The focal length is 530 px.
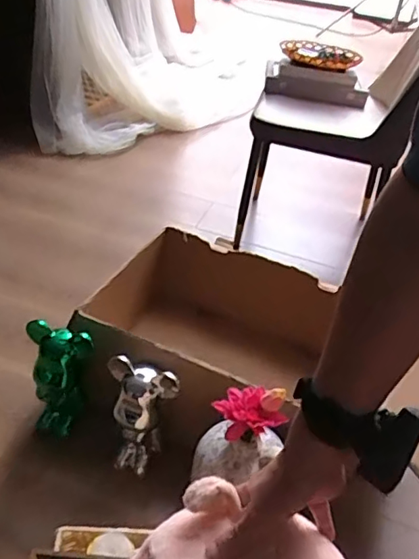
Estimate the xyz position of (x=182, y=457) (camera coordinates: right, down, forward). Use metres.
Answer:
(-0.056, 0.359, 1.096)

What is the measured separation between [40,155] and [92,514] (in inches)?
59.95

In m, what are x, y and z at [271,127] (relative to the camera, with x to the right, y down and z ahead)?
(0.177, -0.436, 1.497)

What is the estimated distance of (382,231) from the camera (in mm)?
374

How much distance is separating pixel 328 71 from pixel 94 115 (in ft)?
4.760

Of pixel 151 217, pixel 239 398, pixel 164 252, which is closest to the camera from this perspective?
pixel 239 398

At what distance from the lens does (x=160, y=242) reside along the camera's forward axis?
1.306m

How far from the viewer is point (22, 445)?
106.6cm

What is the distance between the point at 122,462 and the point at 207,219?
99.0cm

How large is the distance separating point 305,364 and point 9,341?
737mm

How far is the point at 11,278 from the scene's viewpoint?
1537 millimetres

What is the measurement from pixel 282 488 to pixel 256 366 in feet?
2.468

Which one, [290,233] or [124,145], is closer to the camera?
[290,233]

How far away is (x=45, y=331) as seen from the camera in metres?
1.036

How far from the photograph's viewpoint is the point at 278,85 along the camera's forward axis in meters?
1.613

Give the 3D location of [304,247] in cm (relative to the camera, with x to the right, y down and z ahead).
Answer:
(36.3, -12.5, 203.3)

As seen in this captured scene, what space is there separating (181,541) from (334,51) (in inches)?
59.93

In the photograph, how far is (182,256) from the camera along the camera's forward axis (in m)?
1.275

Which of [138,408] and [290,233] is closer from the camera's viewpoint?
[138,408]

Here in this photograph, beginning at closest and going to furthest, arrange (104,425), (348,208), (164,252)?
1. (104,425)
2. (164,252)
3. (348,208)

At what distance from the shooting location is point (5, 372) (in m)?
1.212

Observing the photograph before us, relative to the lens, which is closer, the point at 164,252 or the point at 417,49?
the point at 164,252

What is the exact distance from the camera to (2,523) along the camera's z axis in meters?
0.963
